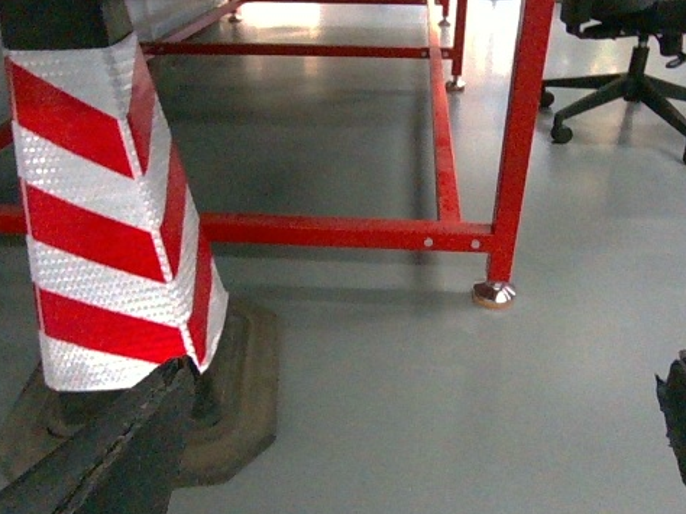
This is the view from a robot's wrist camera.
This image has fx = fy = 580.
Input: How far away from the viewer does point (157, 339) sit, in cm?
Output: 74.0
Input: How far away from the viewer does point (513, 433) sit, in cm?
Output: 81.0
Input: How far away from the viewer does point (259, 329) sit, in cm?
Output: 97.1
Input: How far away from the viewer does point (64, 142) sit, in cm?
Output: 63.3
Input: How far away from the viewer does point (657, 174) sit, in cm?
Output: 152.4
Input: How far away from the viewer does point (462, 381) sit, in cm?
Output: 89.8
